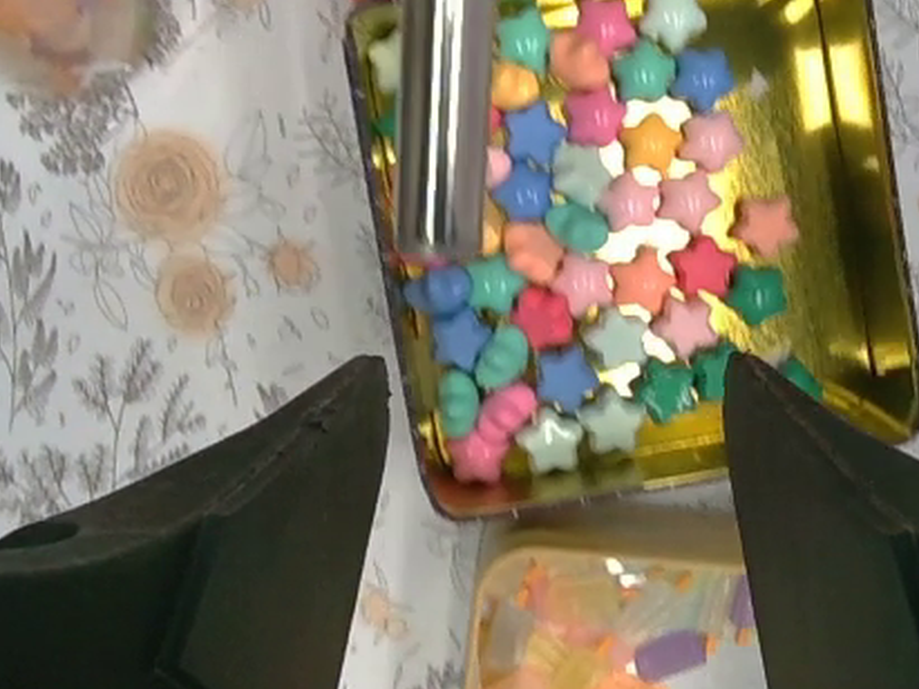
### find the forward offset of the gold tin at pixel (866, 164) from the fingertips along the tool axis
Answer in centimeters. Number only.
13.8

### By how much, and which way, is the gold tin at pixel (866, 164) off to the side of the gripper? Answer in centimeters. Number only. Count right as positive.
+10.4

